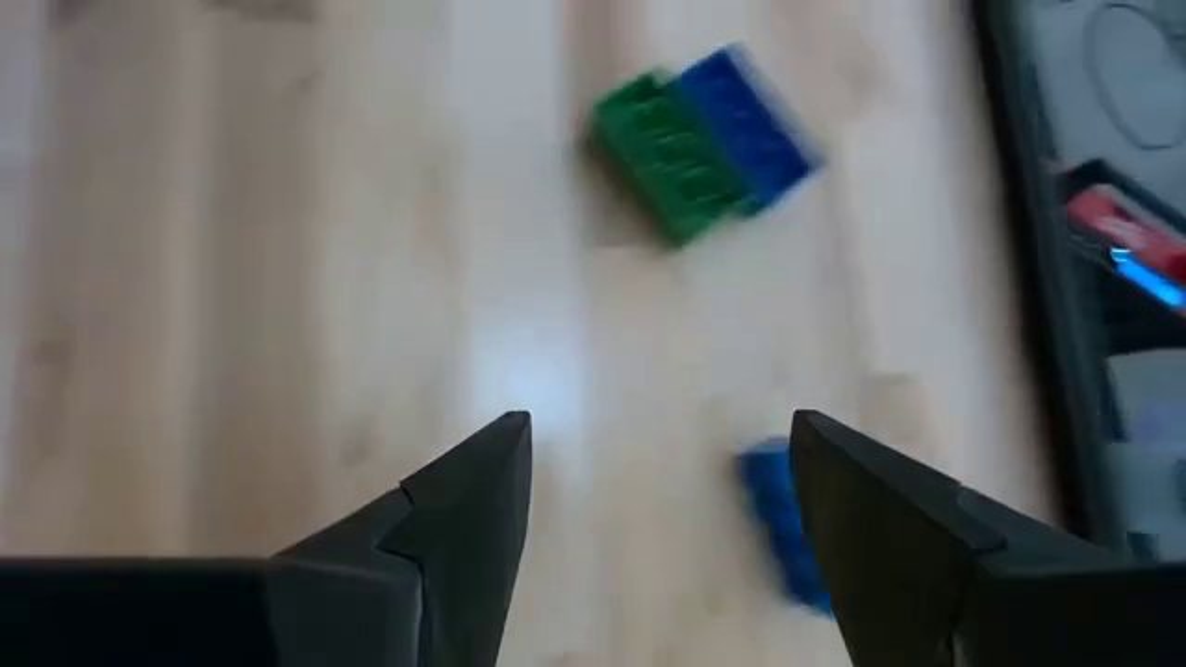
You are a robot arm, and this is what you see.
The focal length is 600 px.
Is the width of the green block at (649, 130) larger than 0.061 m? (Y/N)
N
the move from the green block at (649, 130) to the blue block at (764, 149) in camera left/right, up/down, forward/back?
Right by 0.046 m, down by 0.004 m, forward by 0.008 m
